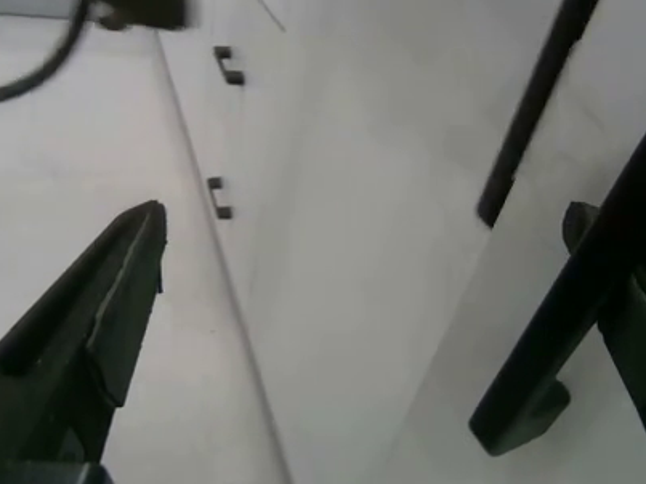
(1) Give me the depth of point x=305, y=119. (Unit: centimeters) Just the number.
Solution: 47.3
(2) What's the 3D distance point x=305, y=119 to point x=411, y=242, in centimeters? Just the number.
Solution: 21.0
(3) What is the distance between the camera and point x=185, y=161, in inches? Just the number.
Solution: 51.2
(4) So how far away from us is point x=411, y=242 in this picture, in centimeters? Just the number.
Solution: 30.9
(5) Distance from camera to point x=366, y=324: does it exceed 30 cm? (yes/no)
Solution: Yes.
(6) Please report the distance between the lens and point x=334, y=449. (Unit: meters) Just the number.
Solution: 0.459
